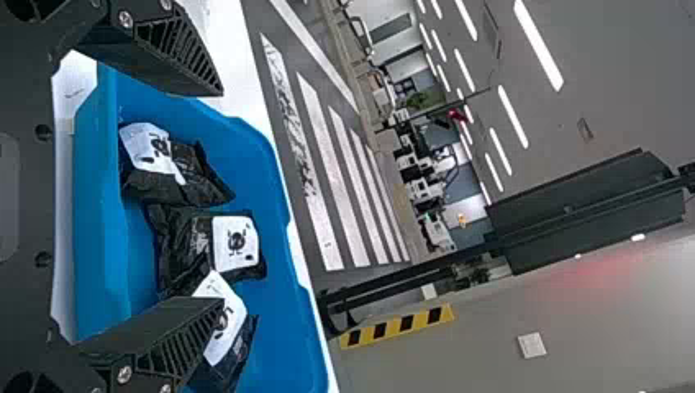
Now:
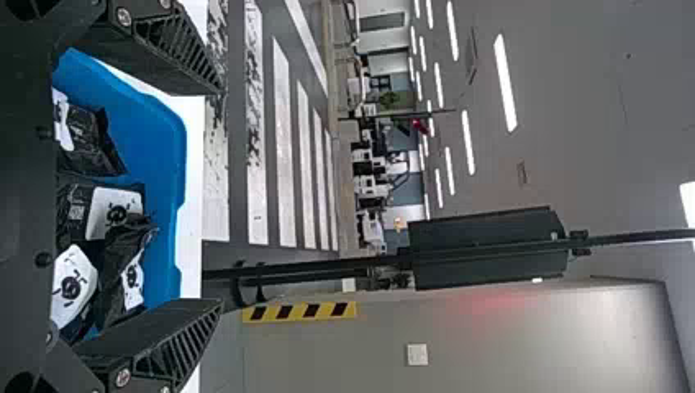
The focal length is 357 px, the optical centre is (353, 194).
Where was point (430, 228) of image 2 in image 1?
[512, 205]
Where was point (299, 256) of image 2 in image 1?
[376, 273]
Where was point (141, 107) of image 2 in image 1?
[229, 129]
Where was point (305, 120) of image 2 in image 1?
[345, 141]
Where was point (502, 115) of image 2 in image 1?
[543, 77]
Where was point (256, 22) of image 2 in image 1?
[278, 62]
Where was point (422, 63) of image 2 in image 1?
[440, 54]
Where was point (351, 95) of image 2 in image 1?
[380, 107]
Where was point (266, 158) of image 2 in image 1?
[320, 185]
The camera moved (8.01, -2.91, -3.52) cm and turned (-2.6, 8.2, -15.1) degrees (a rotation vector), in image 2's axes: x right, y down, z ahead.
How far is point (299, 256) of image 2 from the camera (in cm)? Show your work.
Same point in image 1: (376, 273)
Lens distortion: small
Corrected for the turn = (376, 273) rotated by (2.6, -8.2, 15.1) degrees = (306, 253)
Shift in x = 306 - 299 = 7 px, too small to triangulate
Depth by eye ~ 404.0 cm
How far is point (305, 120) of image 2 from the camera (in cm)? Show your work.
Same point in image 1: (345, 141)
Lens distortion: small
Corrected for the turn = (345, 141) rotated by (2.6, -8.2, 15.1) degrees = (310, 117)
Shift in x = 310 - 305 = 5 px, too small to triangulate
Depth by eye ~ 500.4 cm
